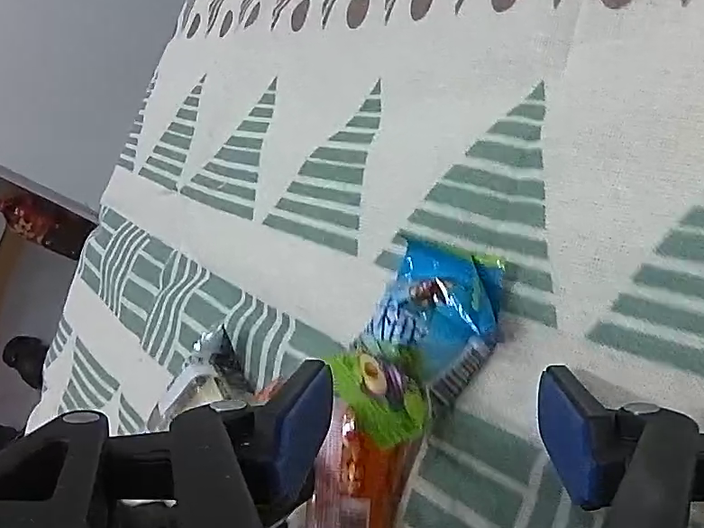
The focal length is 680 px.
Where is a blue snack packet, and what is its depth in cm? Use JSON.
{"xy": [435, 319], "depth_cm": 17.3}
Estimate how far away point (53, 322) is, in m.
1.67
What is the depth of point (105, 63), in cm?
123.8
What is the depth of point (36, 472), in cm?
7.4
